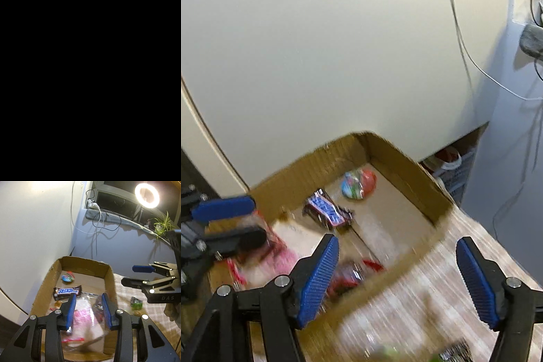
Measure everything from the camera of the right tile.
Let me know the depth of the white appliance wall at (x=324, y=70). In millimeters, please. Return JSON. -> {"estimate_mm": 251}
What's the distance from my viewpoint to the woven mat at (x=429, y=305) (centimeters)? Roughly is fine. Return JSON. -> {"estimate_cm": 18}
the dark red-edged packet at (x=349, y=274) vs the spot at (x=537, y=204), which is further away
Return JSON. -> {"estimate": "spot at (x=537, y=204)"}
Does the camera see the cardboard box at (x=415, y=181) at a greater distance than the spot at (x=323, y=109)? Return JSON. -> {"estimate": false}
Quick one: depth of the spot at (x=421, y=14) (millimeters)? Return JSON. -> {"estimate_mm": 246}
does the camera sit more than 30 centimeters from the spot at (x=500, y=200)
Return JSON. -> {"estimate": true}
